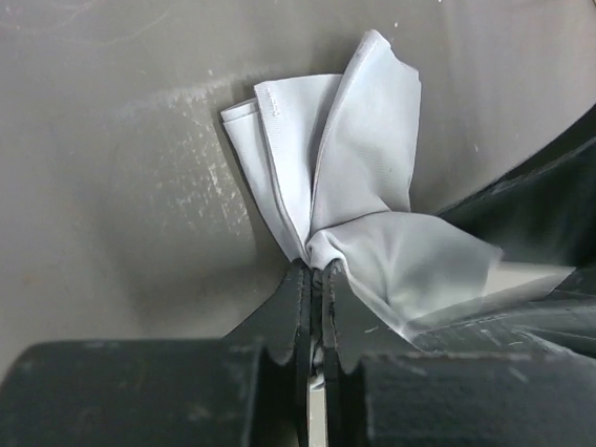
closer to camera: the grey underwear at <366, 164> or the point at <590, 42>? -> the grey underwear at <366, 164>
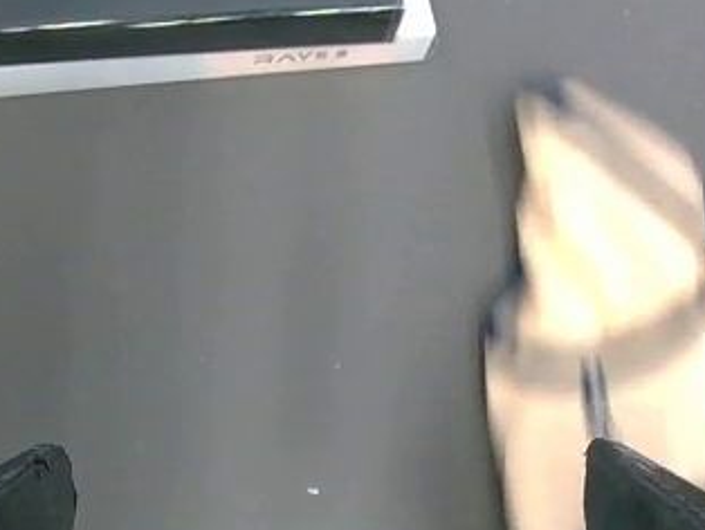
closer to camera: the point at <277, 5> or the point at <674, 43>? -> the point at <277, 5>
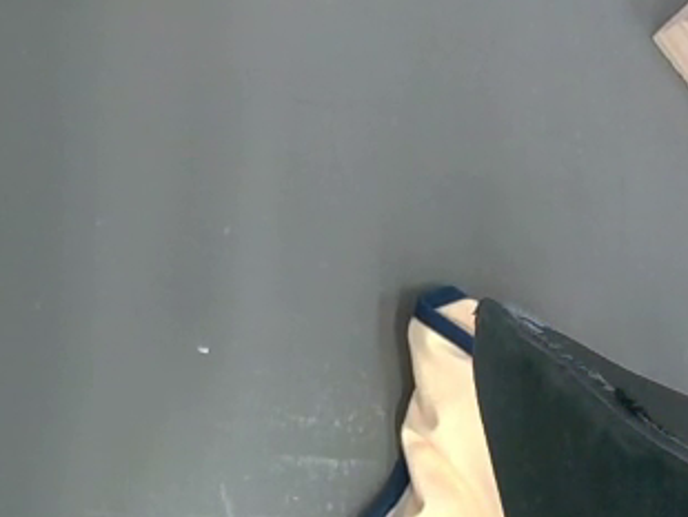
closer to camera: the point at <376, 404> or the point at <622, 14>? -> the point at <376, 404>
